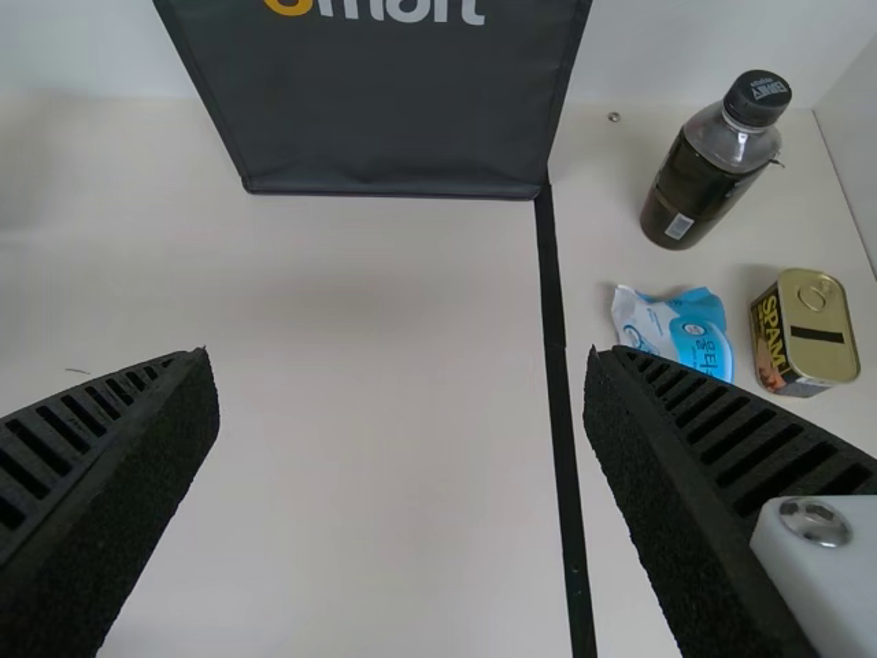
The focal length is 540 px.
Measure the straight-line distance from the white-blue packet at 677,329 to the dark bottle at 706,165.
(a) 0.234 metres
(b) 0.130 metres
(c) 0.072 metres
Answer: (b) 0.130 metres
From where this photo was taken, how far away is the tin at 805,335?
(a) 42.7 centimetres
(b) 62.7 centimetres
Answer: (a) 42.7 centimetres
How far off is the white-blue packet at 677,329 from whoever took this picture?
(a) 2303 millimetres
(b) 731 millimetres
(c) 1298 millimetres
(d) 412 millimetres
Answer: (d) 412 millimetres
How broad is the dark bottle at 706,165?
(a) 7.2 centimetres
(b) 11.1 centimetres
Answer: (a) 7.2 centimetres
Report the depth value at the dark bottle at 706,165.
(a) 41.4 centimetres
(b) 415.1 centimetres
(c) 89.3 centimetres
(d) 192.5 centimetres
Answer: (a) 41.4 centimetres
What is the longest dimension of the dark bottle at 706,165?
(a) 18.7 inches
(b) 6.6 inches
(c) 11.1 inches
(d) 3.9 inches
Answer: (b) 6.6 inches
